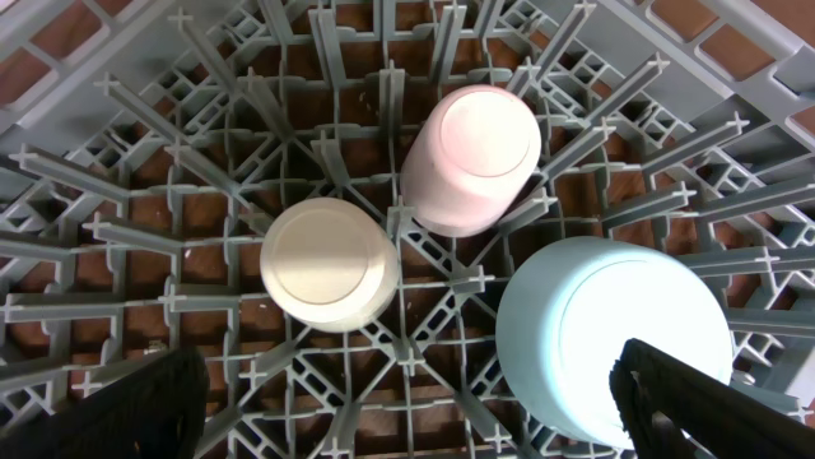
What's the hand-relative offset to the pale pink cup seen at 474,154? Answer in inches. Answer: Measured from the fingertips in the gripper frame, the pale pink cup seen at 474,154 lies 1.3 in to the right, 0.8 in up and 5.0 in forward.
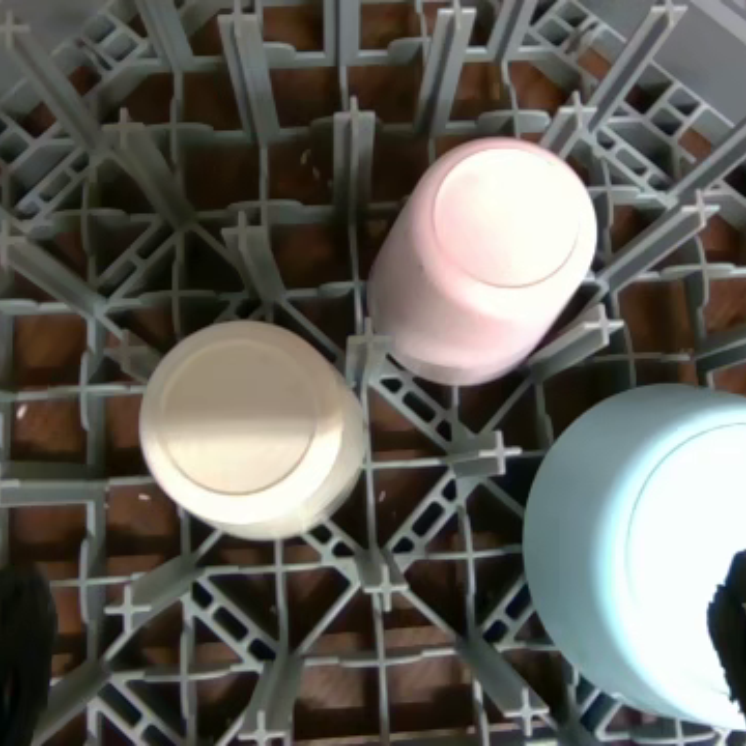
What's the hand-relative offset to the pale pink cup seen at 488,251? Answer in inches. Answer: Measured from the fingertips in the gripper frame, the pale pink cup seen at 488,251 lies 1.3 in to the right, 0.8 in up and 5.0 in forward.
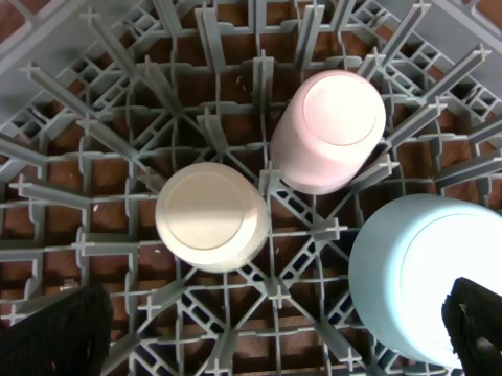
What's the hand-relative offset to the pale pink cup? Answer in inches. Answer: Measured from the fingertips in the gripper frame, the pale pink cup lies 1.3 in to the right, 0.8 in up and 5.0 in forward.
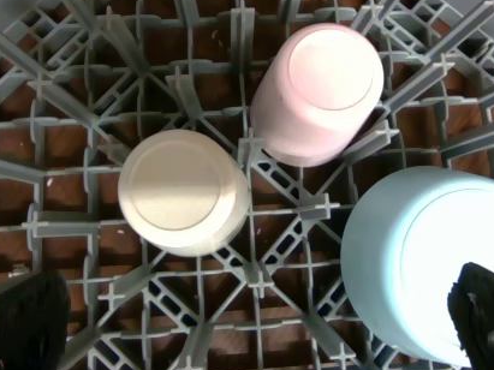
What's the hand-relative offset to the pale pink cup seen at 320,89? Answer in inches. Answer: Measured from the fingertips in the gripper frame, the pale pink cup seen at 320,89 lies 1.3 in to the right, 0.8 in up and 5.0 in forward.
